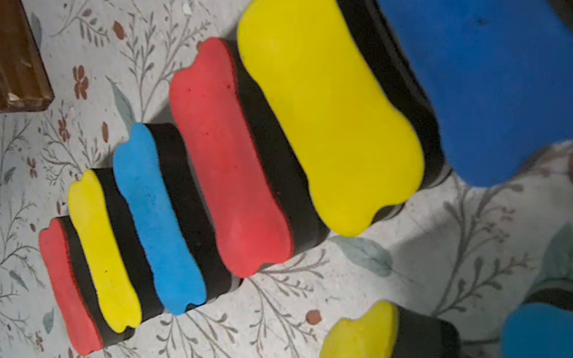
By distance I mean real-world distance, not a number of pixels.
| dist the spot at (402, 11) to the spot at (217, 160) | 8.1 centimeters |
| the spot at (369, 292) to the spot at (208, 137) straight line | 7.2 centimeters |
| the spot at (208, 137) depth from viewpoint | 17.3 centimeters |
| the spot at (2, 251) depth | 42.1 centimeters |
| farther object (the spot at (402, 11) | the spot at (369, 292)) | the spot at (369, 292) |
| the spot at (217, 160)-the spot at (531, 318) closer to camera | the spot at (531, 318) |
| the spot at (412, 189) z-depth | 12.0 centimeters |
